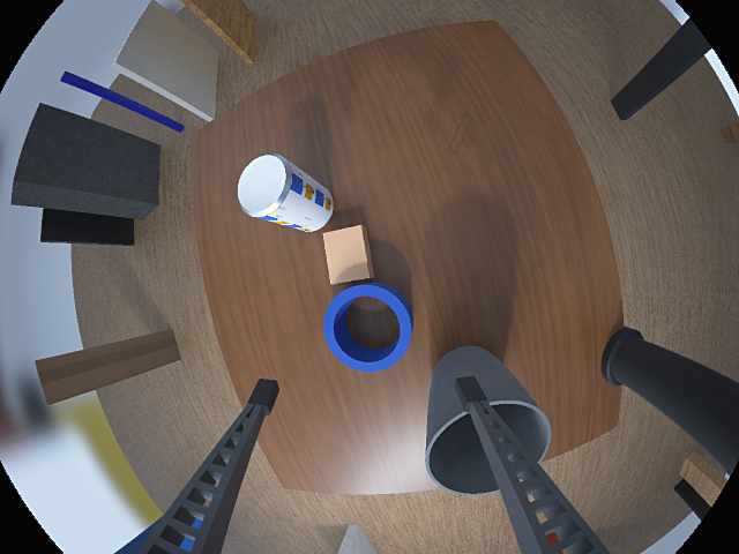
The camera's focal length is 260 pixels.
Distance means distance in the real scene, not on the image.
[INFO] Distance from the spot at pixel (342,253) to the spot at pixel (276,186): 11.7 centimeters
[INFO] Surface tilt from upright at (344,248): 90°
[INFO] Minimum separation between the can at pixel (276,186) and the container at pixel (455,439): 22.3 centimeters
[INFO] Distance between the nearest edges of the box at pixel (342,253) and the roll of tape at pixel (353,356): 0.5 centimeters
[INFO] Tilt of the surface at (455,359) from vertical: 4°
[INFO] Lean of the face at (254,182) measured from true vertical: 90°
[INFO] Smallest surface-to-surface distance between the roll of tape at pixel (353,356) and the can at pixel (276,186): 9.1 centimeters
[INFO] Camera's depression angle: 78°
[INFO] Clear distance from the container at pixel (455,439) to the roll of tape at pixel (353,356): 4.4 centimeters
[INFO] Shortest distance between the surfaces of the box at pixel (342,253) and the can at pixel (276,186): 1.5 centimeters
